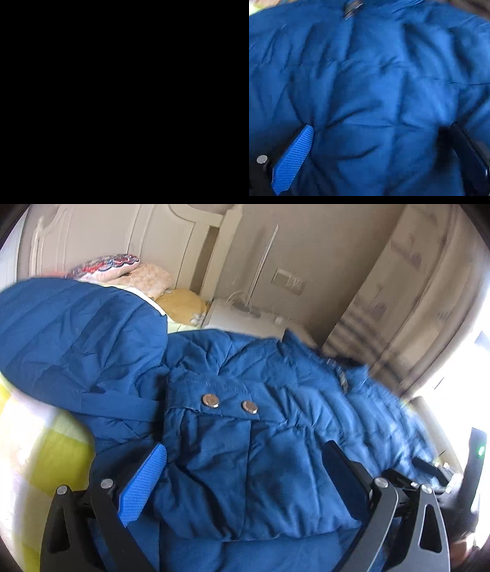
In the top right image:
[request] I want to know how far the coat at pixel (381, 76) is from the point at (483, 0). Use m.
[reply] roughly 0.642 m
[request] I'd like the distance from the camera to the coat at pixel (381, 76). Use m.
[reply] It's 0.121 m away.
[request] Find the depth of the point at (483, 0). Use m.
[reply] 0.433 m.
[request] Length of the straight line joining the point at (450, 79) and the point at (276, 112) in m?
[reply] About 0.143 m.
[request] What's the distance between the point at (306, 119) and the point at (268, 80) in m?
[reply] Roughly 0.058 m in a straight line.
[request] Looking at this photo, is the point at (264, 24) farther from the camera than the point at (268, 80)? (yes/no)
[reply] Yes
